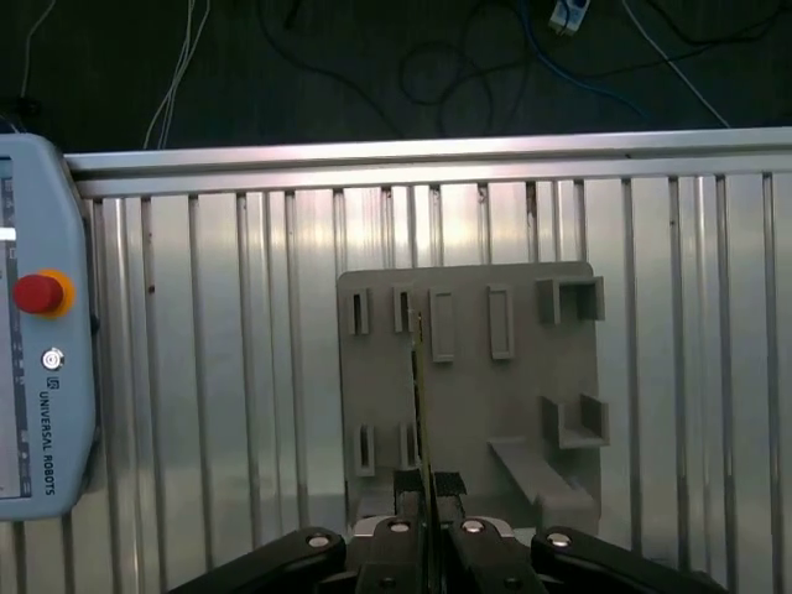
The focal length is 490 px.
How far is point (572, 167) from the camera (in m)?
0.402
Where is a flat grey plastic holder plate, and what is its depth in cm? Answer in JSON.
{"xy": [520, 373], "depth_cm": 39.7}
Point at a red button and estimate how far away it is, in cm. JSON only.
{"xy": [38, 292], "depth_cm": 34.9}
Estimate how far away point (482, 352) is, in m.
0.396
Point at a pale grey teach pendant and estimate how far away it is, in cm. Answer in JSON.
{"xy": [38, 408], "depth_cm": 36.9}
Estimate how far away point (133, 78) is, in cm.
126.7
